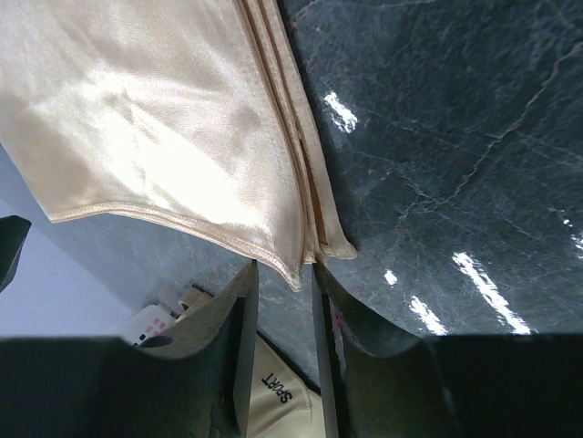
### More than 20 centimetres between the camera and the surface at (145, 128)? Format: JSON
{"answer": false}

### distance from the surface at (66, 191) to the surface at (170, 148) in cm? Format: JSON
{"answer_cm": 14.2}

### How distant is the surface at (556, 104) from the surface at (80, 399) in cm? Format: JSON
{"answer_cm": 9.0}

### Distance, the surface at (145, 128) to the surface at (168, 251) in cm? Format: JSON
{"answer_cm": 15.4}

